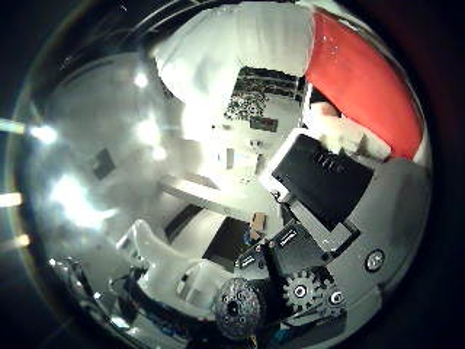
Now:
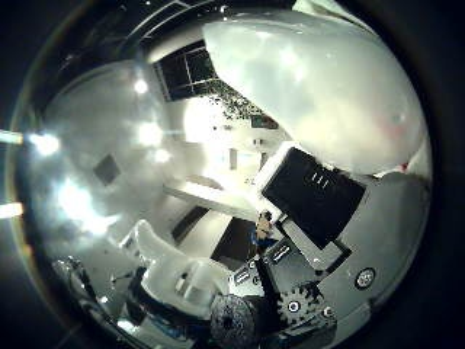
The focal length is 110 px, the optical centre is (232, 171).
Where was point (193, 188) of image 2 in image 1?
[189, 186]
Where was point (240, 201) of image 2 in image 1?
[234, 200]
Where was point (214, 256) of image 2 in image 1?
[205, 256]
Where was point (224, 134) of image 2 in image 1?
[222, 134]
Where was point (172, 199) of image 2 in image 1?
[166, 197]
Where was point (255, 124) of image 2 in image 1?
[253, 125]
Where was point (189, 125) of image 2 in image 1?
[187, 123]
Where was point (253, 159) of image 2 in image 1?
[249, 160]
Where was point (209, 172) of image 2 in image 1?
[205, 171]
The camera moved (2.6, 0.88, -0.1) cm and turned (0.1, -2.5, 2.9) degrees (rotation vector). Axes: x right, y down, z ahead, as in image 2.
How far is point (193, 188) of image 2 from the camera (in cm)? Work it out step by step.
In image 1: (189, 186)
Lens distortion: small
Without the rotation = (189, 186) rotated by (-0.1, 2.5, -2.9) degrees = (195, 188)
Shift in x = 195 - 193 = 2 px, too small to triangulate
Depth ≈ 328.1 cm
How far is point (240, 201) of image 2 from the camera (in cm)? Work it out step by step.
In image 1: (234, 200)
Lens distortion: small
Without the rotation = (234, 200) rotated by (-0.1, 2.5, -2.9) degrees = (240, 200)
Shift in y = 200 - 201 = -1 px, too small to triangulate
Depth ≈ 282.6 cm
